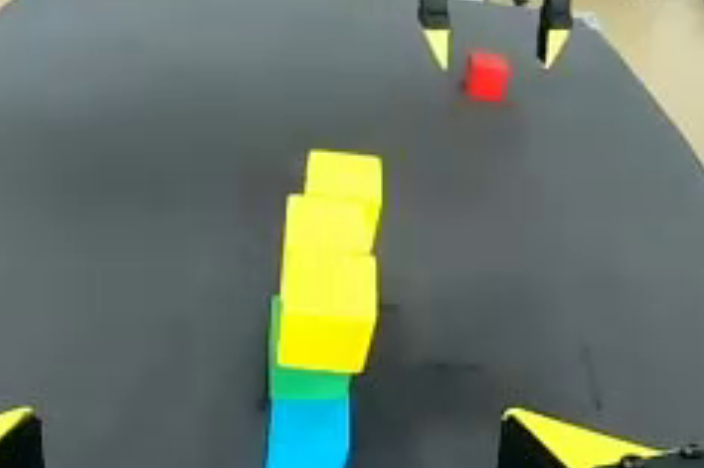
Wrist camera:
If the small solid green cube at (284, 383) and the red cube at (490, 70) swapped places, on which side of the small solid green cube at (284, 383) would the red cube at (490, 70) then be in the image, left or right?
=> Left.
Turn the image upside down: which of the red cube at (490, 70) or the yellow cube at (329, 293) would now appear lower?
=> The red cube.
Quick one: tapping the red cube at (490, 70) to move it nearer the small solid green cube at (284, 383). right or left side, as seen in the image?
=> Right.
